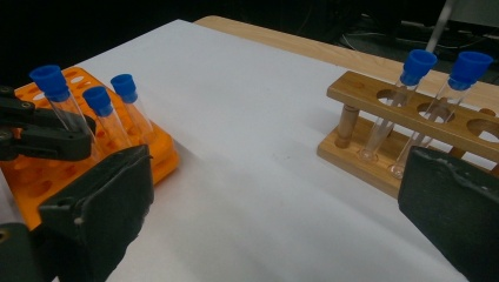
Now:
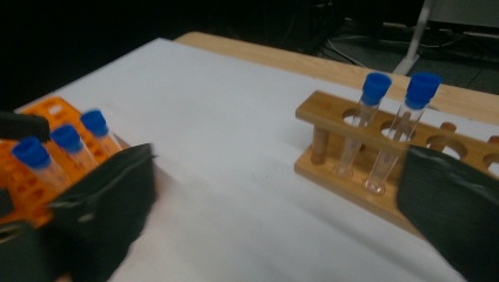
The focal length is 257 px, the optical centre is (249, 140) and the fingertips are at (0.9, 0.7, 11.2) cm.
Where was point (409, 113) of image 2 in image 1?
[446, 98]
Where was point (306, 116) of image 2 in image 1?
[339, 94]
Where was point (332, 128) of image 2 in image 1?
[366, 107]
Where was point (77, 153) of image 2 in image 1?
[105, 116]
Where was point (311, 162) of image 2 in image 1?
[335, 145]
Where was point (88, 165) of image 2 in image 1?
[114, 132]
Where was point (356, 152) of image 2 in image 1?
[383, 138]
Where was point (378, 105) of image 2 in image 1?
[416, 86]
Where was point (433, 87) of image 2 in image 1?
[483, 65]
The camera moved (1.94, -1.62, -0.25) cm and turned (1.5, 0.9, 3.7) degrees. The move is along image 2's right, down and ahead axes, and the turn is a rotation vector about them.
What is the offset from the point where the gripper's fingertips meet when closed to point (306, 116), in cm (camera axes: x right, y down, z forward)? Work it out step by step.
In image 1: (339, 94)
Lens distortion: small
Without the rotation = (339, 94) rotated by (-1.5, -0.9, -3.7) degrees = (331, 96)
Disparity in x = 331 − 306 = 25 px
Pixels from centre = 331 − 249 = 82 px
Depth = (focal length × move right − pixels from centre × move ahead) ÷ disparity = (257 × 1.94 − 82 × (-0.25)) ÷ 25 = (498.58 − (-20.5)) ÷ 25 = 519.08 ÷ 25 = 20.8 cm
Right of the camera = (x − centre x) × depth ÷ focal length = (306 − 249) × 20.8 ÷ 257 = 4.6 cm
Down from the camera = (y − centre y) × depth ÷ focal length = (116 − 140) × 20.8 ÷ 257 = -1.9 cm
Offset = (right, down, depth) − fingertips = (4.6, -1.9, 20.8) − (0.9, 0.7, 11.2) = (3.7, -2.6, 9.6) cm
Between the fingers? no
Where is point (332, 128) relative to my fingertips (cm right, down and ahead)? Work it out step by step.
In image 1: (366, 107)
Lens distortion: small
Without the rotation = (366, 107) rotated by (-1.5, -0.9, -3.7) degrees = (359, 107)
Disparity in x = 359 − 332 = 27 px
Pixels from centre = 359 − 249 = 110 px
Depth = (focal length × move right − pixels from centre × move ahead) ÷ disparity = (257 × 1.94 − 110 × (-0.25)) ÷ 27 = (498.58 − (-27.5)) ÷ 27 = 526.08 ÷ 27 = 19.5 cm
Right of the camera = (x − centre x) × depth ÷ focal length = (332 − 249) × 19.5 ÷ 257 = 6.3 cm
Down from the camera = (y − centre y) × depth ÷ focal length = (128 − 140) × 19.5 ÷ 257 = -0.9 cm
Offset = (right, down, depth) − fingertips = (6.3, -0.9, 19.5) − (0.9, 0.7, 11.2) = (5.4, -1.6, 8.3) cm
Between the fingers? no
